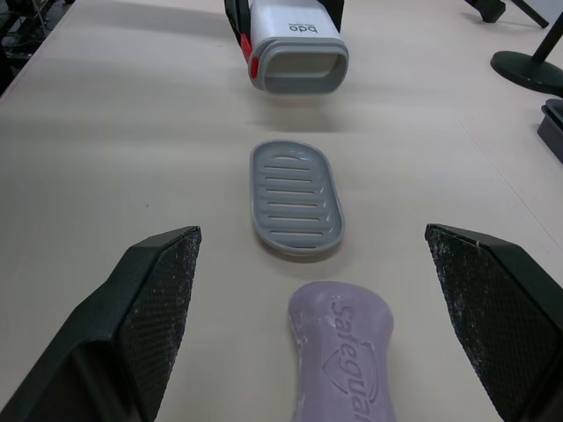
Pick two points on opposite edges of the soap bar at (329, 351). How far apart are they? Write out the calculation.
Actual size ~ 4.1 cm
Edge pixels: (297, 353), (387, 350)
Size in pixels = sqrt((387 - 297)**2 + (353 - 350)**2) = 90 px
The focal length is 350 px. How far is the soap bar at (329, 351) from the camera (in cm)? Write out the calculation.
Distance = focal length * actual size / size in pixels = 350 * 4.1 / 90 = 15.9 cm
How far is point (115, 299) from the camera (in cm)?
6.1
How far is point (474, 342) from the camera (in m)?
0.08
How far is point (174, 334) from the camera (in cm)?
8.1
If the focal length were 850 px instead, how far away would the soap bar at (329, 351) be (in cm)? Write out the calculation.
Distance = focal length * actual size / size in pixels = 850 * 4.1 / 90 = 38.7 cm
